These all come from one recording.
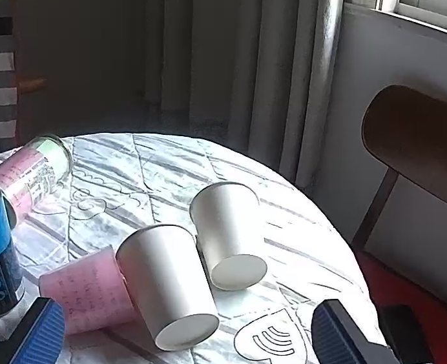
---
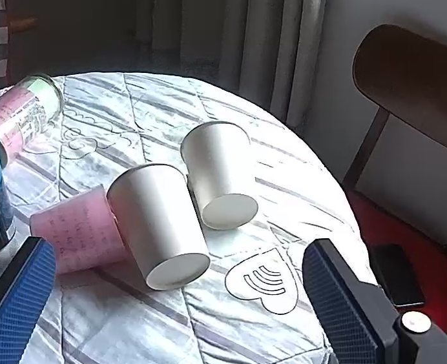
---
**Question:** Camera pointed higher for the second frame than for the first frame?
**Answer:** No

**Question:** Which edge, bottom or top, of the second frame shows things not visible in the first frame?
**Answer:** Bottom

